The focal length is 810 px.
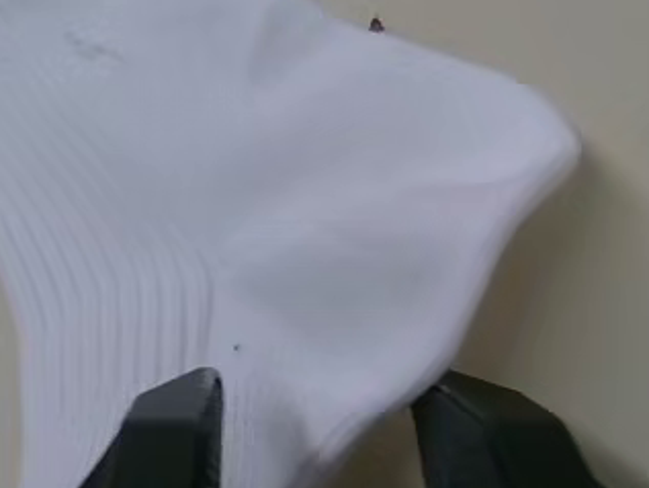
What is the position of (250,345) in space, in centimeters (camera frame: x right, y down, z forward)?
(-1.1, 1.5, 11.5)

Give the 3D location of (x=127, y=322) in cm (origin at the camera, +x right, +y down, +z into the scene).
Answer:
(-3.2, 1.3, 12.9)

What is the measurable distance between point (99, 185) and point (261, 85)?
0.04 metres

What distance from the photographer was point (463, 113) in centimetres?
11.9

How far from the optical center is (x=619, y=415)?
100mm

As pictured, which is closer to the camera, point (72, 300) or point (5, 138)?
point (72, 300)

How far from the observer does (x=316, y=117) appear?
0.13m

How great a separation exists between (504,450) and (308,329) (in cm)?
4.1

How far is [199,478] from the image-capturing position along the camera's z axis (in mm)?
69

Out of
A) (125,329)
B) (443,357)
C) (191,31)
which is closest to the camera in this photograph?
(443,357)

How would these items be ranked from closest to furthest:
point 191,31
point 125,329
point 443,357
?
1. point 443,357
2. point 125,329
3. point 191,31

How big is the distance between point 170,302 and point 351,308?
3.5 cm

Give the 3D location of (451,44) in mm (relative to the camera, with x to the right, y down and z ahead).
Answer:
(21, -33, 137)

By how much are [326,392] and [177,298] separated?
36mm

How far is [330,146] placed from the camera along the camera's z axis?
5.00 inches

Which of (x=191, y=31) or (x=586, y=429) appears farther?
(x=191, y=31)

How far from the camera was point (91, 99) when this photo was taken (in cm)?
15.9

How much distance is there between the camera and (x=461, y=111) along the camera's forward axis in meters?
0.12

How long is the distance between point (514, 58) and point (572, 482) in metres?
0.08

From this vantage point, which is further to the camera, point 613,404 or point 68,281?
point 68,281

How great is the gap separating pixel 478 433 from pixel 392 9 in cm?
9.1

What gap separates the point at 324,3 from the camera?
153 millimetres

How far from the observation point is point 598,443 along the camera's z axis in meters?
0.10
